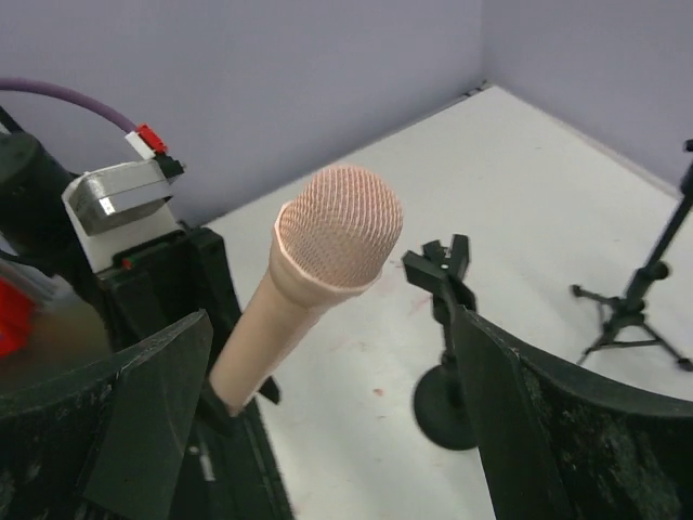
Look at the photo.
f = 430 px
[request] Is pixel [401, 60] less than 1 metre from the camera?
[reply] yes
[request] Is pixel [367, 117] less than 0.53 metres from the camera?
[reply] no
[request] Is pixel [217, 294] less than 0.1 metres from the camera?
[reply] no
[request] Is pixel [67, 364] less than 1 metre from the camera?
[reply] yes
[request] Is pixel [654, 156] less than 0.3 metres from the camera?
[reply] no
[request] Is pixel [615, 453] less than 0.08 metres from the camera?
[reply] yes
